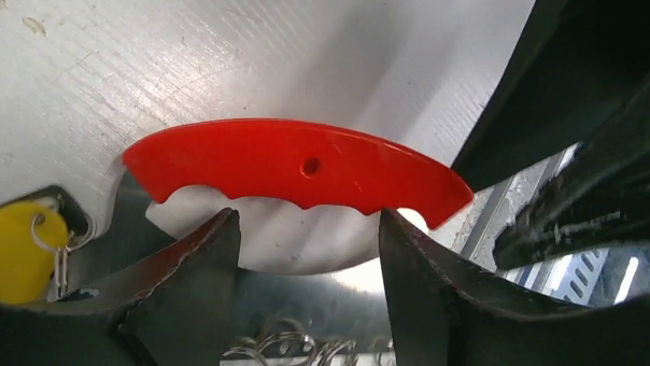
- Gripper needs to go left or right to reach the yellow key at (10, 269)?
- Left, judging by the image.
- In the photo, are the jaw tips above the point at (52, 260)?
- Yes.
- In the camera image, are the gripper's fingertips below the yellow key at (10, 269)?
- No.
